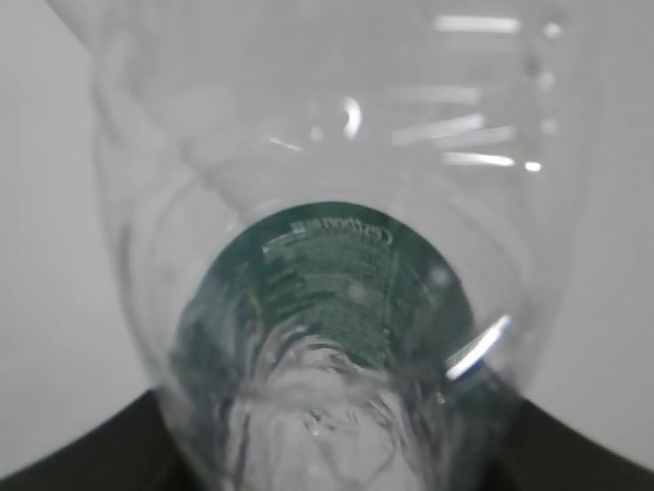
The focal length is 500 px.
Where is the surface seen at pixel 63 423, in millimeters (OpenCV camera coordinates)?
(-124, 92, 237)

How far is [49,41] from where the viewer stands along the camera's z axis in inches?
17.87

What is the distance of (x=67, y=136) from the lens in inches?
15.13

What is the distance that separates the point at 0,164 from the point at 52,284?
0.093m

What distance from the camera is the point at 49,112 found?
38.6 centimetres

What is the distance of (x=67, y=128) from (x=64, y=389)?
22.3 centimetres

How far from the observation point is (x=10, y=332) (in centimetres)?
24.7

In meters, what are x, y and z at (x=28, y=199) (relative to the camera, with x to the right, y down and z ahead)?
(-0.186, -0.017, 0.313)

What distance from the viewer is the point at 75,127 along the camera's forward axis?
398mm

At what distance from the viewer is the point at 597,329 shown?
0.372m

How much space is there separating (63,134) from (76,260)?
0.125m

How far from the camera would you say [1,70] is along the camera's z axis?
1.235ft

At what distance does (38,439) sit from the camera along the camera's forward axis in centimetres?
22.3

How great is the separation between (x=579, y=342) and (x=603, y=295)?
0.127 feet
